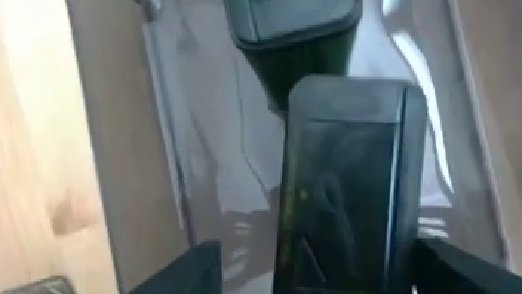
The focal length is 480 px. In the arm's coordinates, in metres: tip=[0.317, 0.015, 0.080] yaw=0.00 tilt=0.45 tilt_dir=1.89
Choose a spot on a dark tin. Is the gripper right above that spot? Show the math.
Dark tin: pixel (343, 199)
Spot straight below the gripper: (311, 268)
Offset right in the image: about 0.007 m
Offset up in the image: about 0.015 m
Image right, in the arm's axes = (cos(yaw), sin(yaw)) = (cos(0.00), sin(0.00)) = (1.000, 0.000)
Image up, in the arm's axes = (-sin(yaw), cos(yaw)) = (0.000, 1.000)
Move = offset right * image right + offset up * image up = 0.007 * (1.000, 0.000) + 0.015 * (0.000, 1.000) = (0.007, 0.015) m
Target = tip + move = (0.317, 0.015) + (0.007, 0.015) = (0.324, 0.030) m
Distance to move = sqrt(0.007^2 + 0.015^2) = 0.017 m
Lined up (within 0.02 m)? 0.017 < 0.02, so yes
